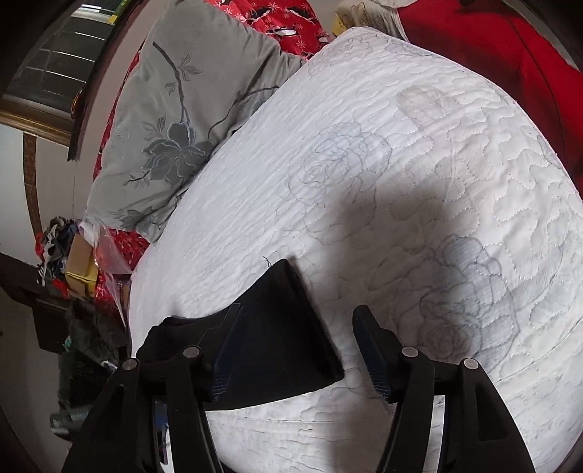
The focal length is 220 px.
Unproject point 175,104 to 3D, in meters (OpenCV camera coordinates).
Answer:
(-0.205, -0.245, 0.278)

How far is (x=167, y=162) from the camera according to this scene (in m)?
0.379

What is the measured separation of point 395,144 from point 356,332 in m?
0.133

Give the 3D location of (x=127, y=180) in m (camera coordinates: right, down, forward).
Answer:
(-0.379, -0.156, 0.379)

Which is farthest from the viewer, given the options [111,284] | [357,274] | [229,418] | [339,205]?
[111,284]

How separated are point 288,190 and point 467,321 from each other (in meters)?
0.183

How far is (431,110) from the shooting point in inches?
4.92

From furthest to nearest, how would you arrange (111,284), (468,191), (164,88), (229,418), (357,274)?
(111,284)
(164,88)
(229,418)
(357,274)
(468,191)

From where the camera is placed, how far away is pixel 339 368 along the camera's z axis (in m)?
0.135

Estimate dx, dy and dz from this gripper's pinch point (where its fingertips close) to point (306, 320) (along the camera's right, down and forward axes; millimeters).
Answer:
(6, 15, 29)

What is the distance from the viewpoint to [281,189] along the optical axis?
21.7cm

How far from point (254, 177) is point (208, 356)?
0.228m

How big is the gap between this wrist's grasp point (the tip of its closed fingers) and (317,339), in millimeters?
35

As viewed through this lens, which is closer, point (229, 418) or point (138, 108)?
point (229, 418)

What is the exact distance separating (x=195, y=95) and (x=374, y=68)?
274 millimetres

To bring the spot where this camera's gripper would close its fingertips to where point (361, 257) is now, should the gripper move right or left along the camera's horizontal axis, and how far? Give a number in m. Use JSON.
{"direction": "right", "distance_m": 0.042}

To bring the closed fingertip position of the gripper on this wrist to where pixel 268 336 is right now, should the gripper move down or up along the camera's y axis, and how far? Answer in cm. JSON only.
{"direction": "down", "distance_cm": 3.7}

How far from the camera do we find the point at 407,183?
131 millimetres

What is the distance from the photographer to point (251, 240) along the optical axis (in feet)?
0.759

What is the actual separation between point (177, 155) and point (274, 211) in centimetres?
30.8

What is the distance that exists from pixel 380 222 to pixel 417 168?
0.046 metres

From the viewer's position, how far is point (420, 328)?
4.25 inches

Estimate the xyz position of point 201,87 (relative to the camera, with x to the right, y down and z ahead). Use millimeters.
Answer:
(-151, -258, 263)

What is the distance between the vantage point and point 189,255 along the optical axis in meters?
0.335

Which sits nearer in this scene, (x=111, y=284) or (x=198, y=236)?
(x=198, y=236)

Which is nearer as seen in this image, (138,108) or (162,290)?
(138,108)

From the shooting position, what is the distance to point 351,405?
0.400ft
